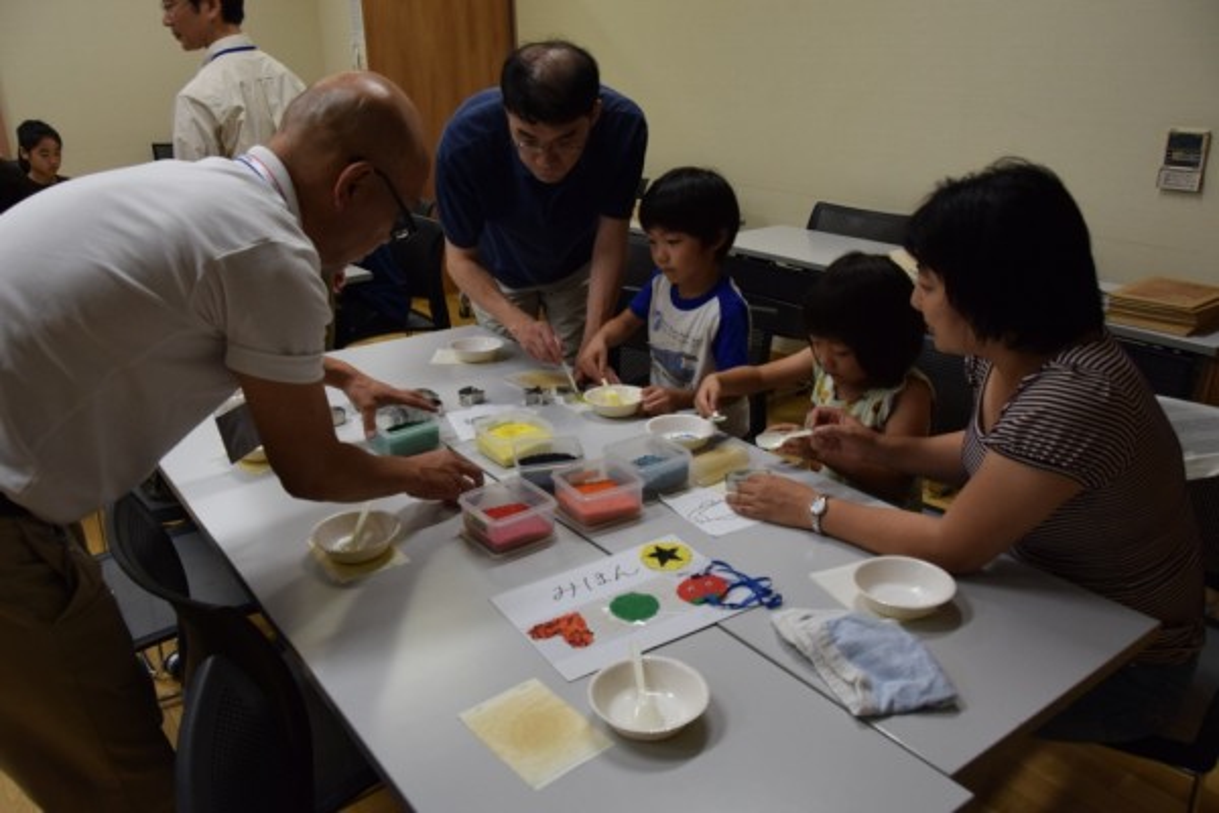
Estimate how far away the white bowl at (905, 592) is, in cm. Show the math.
Edges: (855, 587), (956, 587)
True size ≈ 15.3 cm
Apparent size = 956 − 855 = 101 px
Focal length ≈ 830 px
Distance = focal length × true size / apparent size = 830 × 15.3 / 101 = 125.7 cm
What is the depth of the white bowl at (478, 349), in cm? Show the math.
Edges: (451, 347), (505, 347)
True size ≈ 15.4 cm
Apparent size = 505 − 451 = 54 px
Distance = focal length × true size / apparent size = 830 × 15.4 / 54 = 236.7 cm
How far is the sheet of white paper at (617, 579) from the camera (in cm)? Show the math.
Edges: (522, 634), (711, 560)
True size ≈ 30.2 cm
Apparent size = √((711 − 522)² + (634 − 560)²) = 203 px
Distance = focal length × true size / apparent size = 830 × 30.2 / 203 = 123.5 cm
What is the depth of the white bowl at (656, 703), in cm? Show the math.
Edges: (588, 698), (710, 698)
True size ≈ 15.3 cm
Apparent size = 710 − 588 = 122 px
Distance = focal length × true size / apparent size = 830 × 15.3 / 122 = 104.1 cm
